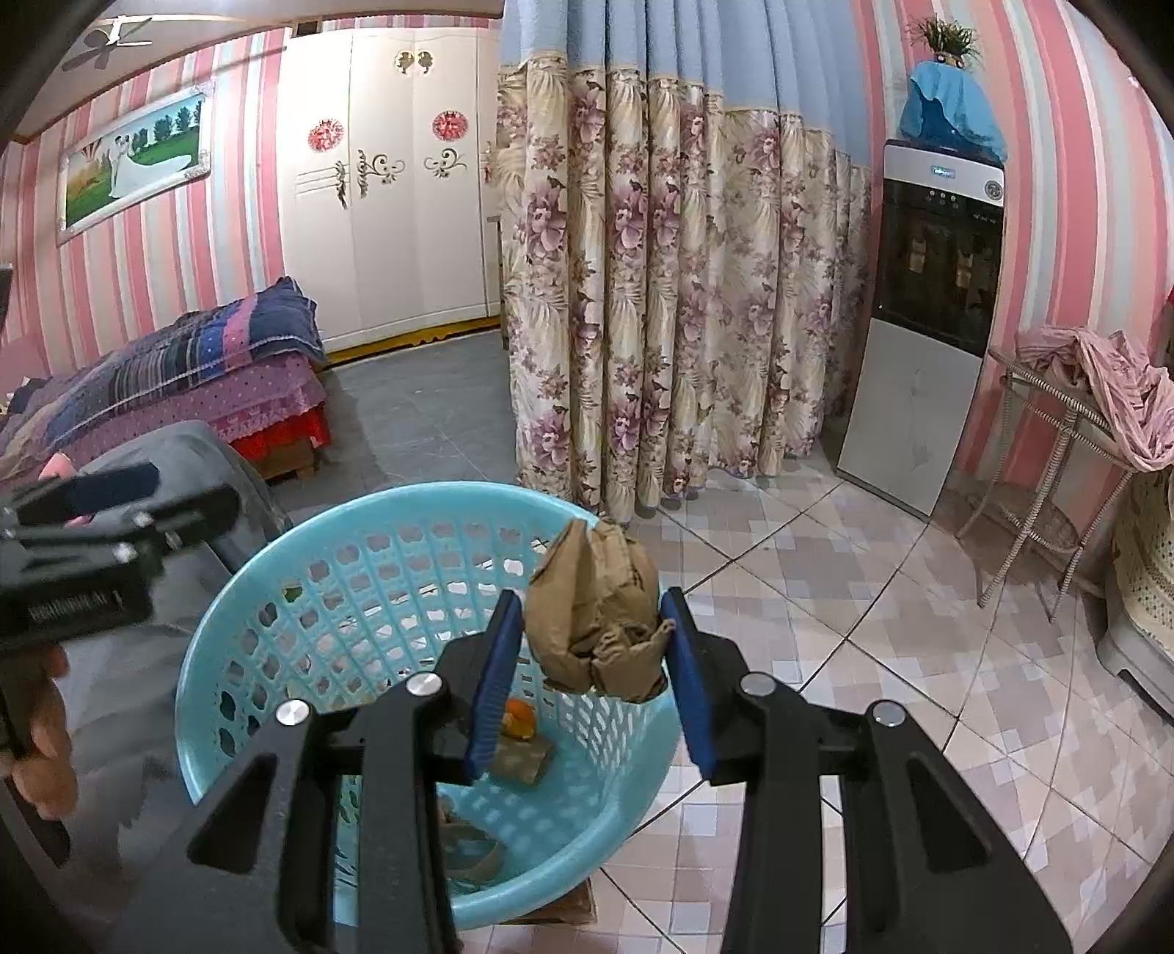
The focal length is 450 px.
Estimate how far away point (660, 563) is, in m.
0.939
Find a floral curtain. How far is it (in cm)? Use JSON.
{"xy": [661, 331], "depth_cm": 80.1}
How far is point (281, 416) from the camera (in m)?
1.067
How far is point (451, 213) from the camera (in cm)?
227.0
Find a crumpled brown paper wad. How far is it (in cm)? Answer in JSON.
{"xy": [595, 624], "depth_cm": 10.0}
